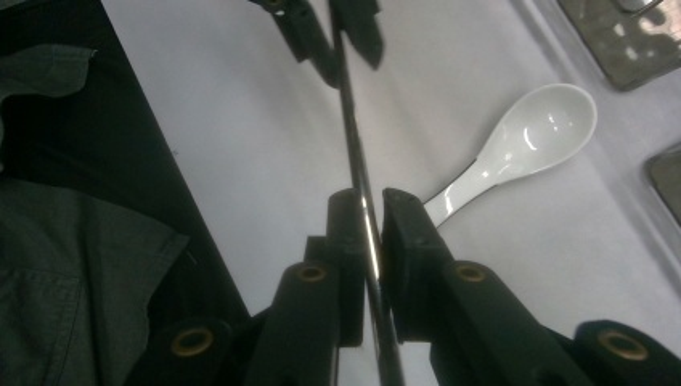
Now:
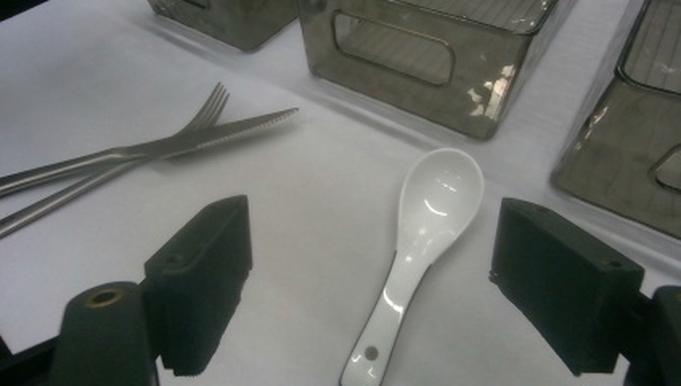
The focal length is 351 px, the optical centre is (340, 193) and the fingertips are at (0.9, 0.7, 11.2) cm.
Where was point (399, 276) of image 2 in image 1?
[466, 182]
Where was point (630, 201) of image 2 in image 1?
out of view
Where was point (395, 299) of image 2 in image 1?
[451, 200]
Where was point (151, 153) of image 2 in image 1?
out of view
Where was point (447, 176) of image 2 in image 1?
[561, 117]
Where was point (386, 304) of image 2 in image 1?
[443, 198]
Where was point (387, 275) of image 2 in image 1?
[458, 176]
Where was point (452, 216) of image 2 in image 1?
[539, 153]
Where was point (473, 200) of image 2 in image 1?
[568, 148]
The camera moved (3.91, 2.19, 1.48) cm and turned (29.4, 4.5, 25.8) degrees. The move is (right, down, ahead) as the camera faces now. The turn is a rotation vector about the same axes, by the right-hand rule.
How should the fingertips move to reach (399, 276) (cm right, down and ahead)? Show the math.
In image 1: (466, 182)
Lens distortion: small
Without the rotation = (466, 182) rotated by (-29.4, -4.5, -25.8) degrees = (468, 313)
Parallax in x = 468 - 399 = 69 px
Pixels from centre = 468 - 340 = 128 px
Depth = (focal length * move right - pixels from centre * move ahead) / parallax = (351 * 3.91 - 128 * 1.48) / 69 = (1372.41 - 189.44) / 69 = 1182.97 / 69 = 17.1 cm
Right of the camera = (x - centre x) * depth / focal length = (399 - 340) * 17.1 / 351 = 2.9 cm
Down from the camera = (y - centre y) * depth / focal length = (276 - 193) * 17.1 / 351 = 4.0 cm
Offset = (right, down, depth) - fingertips = (2.9, 4.0, 17.1) - (0.9, 0.7, 11.2) = (2.0, 3.3, 5.9) cm
Would closing now pinch that exact spot? no
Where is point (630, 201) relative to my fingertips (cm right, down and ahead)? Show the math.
In image 1: out of view, so can't triangulate
Estimated depth ≈ 17.8 cm
Right of the camera ≈ 14.9 cm
Down from the camera ≈ 0.4 cm
Offset = (right, down, depth) - fingertips = (14.9, 0.4, 17.8) - (0.9, 0.7, 11.2) = (14.0, -0.3, 6.6) cm
Would closing now pinch that exact spot? no
